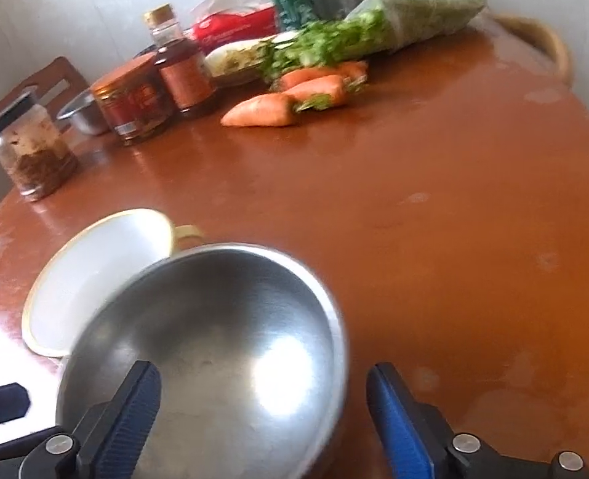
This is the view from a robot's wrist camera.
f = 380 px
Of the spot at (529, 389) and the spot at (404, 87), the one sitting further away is the spot at (404, 87).
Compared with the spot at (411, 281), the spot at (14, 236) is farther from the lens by nineteen centimetres.
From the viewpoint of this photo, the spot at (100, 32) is one hundred six centimetres away.
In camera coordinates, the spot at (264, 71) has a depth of forty-four centimetres.
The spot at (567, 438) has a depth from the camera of eleven centimetres.
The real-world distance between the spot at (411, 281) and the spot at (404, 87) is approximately twenty-five centimetres.
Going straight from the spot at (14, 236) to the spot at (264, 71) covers thirty-eight centimetres.
